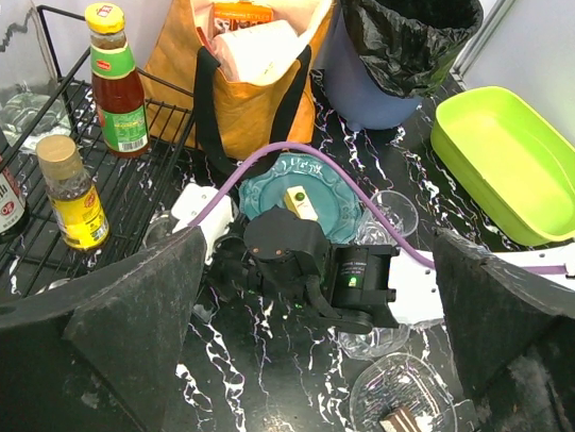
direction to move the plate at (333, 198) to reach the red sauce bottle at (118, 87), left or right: left
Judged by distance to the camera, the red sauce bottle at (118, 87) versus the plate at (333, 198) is closer.
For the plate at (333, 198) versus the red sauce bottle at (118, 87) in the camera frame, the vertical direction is down.
